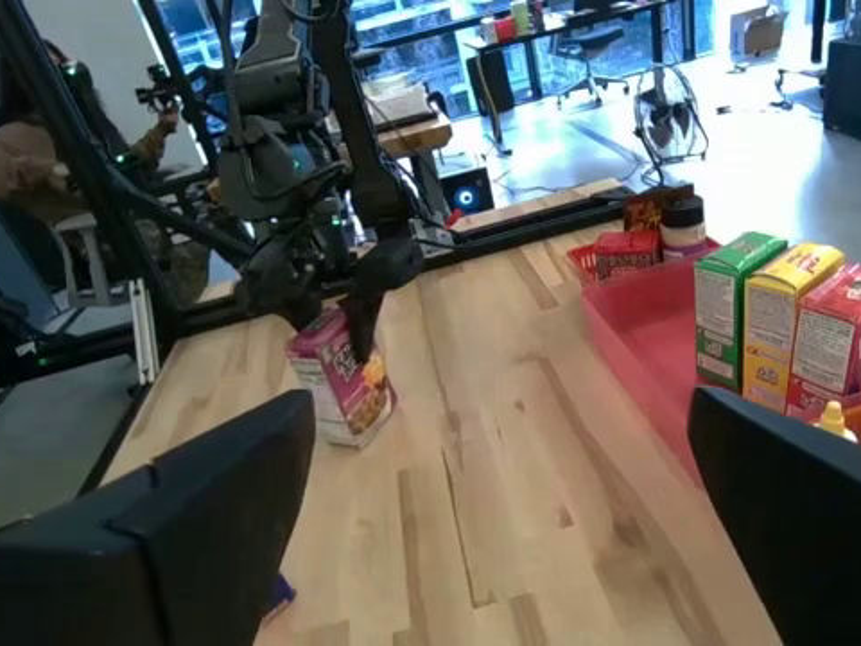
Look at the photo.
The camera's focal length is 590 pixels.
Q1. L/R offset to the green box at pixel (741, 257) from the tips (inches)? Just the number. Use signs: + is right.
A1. 8.6

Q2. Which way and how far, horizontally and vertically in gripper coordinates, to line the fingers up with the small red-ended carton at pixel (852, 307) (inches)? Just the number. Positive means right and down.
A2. (10.0, 2.9)

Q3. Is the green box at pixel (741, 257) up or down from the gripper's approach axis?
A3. down

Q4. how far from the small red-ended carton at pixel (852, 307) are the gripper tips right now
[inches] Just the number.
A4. 14.9

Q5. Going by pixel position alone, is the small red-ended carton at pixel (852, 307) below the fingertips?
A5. no

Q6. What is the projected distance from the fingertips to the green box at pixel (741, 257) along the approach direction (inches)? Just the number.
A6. 14.4

